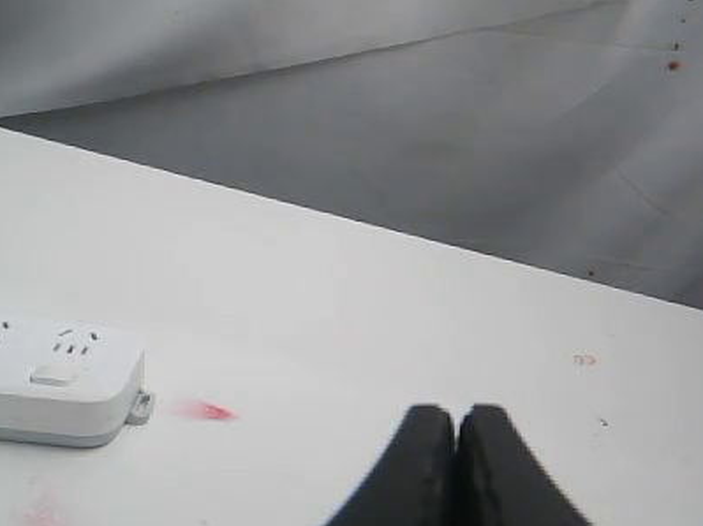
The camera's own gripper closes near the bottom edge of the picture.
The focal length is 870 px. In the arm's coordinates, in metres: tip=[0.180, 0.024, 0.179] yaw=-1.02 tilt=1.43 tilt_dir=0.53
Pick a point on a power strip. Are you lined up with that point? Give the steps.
Power strip: at (6, 380)
Going straight down, the gripper lands: below the image
Gap right in the image ≈ -0.166 m
Gap up in the image ≈ 0.237 m
Image right, in the arm's axes = (cos(yaw), sin(yaw)) = (cos(-1.02), sin(-1.02)) = (0.523, -0.852)
Image up, in the arm's axes = (-sin(yaw), cos(yaw)) = (0.852, 0.523)
Move = gap right × image right + gap up × image up = -0.166 × (0.523, -0.852) + 0.237 × (0.852, 0.523) = (0.115, 0.265) m
Goal = tip + move = (0.180, 0.024) + (0.115, 0.265) = (0.295, 0.289) m
Distance to move = √(0.115² + 0.265²) = 0.289 m
Lined up (within 0.02 m)? 0.289 ≥ 0.02, so no
